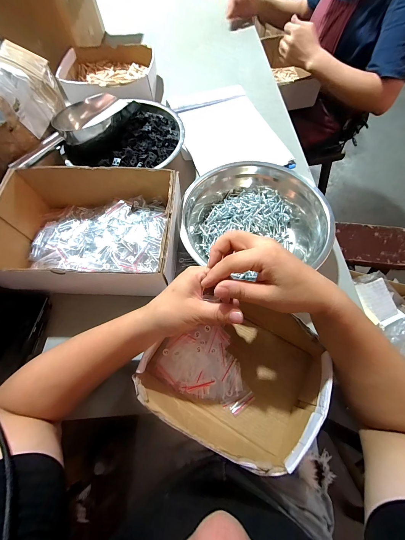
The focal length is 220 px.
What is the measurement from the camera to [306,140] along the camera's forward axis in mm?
905

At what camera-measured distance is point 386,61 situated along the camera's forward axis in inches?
22.39

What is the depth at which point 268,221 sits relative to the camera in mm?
435

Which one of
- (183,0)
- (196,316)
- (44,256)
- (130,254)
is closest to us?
(196,316)

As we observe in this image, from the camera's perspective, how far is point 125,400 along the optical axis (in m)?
0.33

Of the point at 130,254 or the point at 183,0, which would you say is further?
the point at 183,0

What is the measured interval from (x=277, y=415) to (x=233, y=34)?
1072mm

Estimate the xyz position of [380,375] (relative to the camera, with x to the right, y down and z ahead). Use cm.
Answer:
(19.5, 11.6, 24.7)

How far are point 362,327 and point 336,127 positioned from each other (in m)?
0.93

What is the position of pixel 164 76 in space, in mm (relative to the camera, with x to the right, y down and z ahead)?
(-112, -576, 670)

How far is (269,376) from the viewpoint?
0.34 meters

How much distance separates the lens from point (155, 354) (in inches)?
13.48

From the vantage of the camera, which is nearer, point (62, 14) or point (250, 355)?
point (250, 355)

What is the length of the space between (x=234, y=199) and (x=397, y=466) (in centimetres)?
42.3

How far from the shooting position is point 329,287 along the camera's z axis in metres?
0.23

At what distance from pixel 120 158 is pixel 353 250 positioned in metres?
0.76

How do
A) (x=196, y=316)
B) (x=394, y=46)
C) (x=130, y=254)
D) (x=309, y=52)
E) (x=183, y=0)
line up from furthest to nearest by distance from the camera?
(x=183, y=0), (x=309, y=52), (x=394, y=46), (x=130, y=254), (x=196, y=316)

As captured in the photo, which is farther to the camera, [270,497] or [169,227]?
[270,497]

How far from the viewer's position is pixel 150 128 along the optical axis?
46.2cm

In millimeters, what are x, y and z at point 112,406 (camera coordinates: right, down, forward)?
(-130, 198, 325)

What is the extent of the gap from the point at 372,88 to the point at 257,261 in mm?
733

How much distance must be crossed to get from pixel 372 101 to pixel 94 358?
894 millimetres

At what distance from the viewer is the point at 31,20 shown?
0.57 metres
